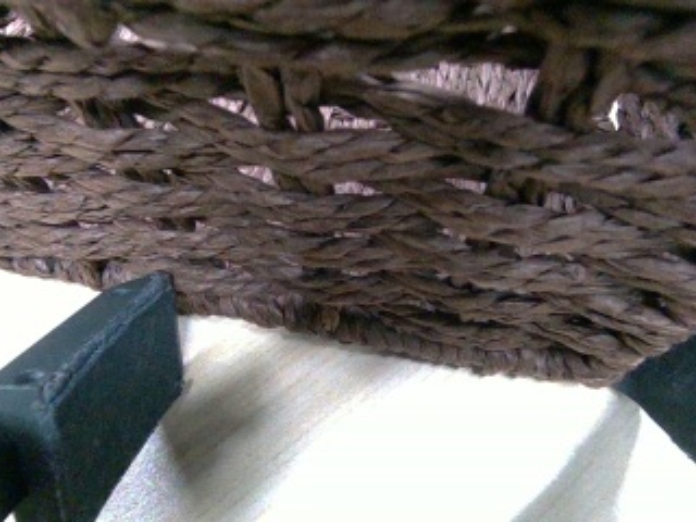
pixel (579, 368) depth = 0.088 m
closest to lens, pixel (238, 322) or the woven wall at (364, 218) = the woven wall at (364, 218)
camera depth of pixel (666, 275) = 0.052 m
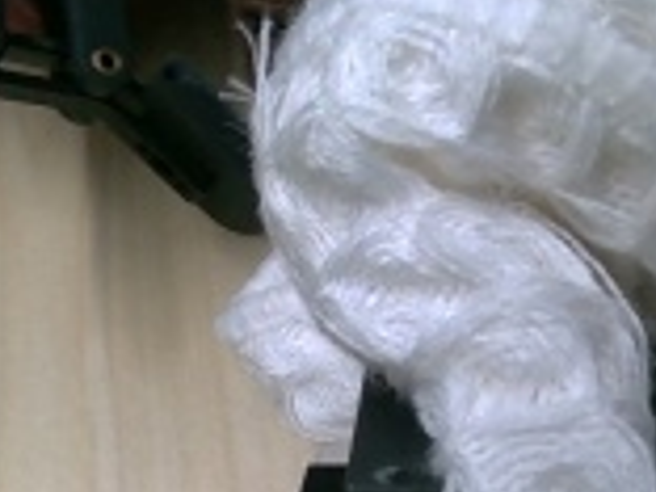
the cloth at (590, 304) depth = 0.078 m
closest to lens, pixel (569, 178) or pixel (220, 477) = pixel (569, 178)
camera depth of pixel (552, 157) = 0.079 m
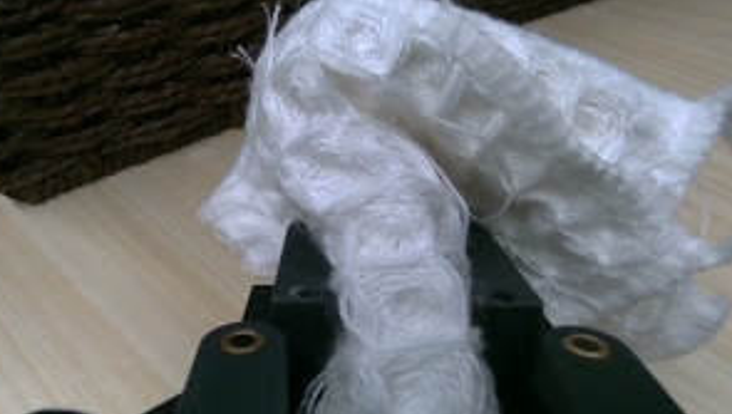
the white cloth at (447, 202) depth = 0.087 m
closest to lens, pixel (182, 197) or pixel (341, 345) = pixel (341, 345)
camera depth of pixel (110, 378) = 0.142 m
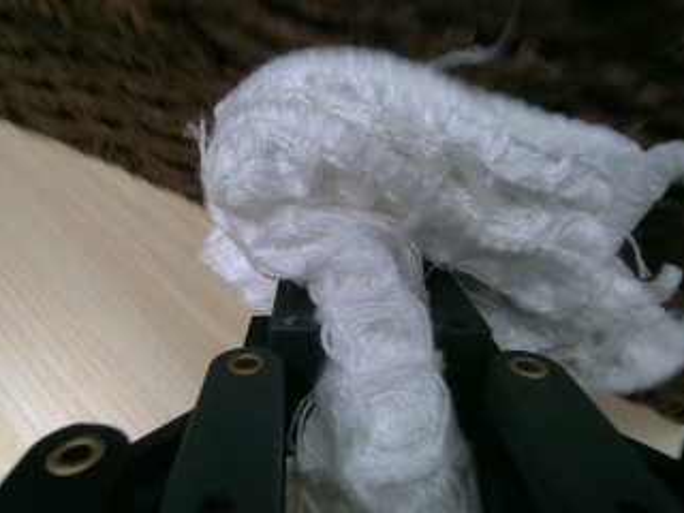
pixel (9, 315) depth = 0.129 m
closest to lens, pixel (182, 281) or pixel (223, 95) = pixel (223, 95)
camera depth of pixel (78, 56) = 0.113 m
